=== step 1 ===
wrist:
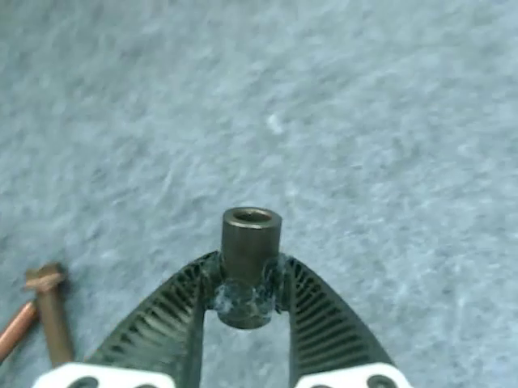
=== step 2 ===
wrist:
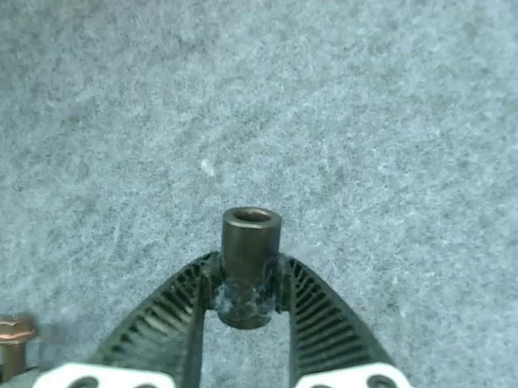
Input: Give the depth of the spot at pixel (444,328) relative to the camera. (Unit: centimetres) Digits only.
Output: 14.3
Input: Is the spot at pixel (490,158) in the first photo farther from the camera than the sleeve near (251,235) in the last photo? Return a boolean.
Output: true
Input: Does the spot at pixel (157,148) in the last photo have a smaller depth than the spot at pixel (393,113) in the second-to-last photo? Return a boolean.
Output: false
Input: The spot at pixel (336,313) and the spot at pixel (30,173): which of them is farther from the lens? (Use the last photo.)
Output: spot at pixel (30,173)
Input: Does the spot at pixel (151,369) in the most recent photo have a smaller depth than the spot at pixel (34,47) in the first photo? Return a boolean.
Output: true
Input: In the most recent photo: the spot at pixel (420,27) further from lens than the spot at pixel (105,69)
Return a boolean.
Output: false
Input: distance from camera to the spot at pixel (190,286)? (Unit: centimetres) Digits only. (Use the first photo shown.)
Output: 10.5
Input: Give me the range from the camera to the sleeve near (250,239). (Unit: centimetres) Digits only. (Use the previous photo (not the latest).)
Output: 10.5
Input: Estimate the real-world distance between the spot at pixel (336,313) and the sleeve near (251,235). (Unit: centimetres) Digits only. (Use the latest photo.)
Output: 3.1
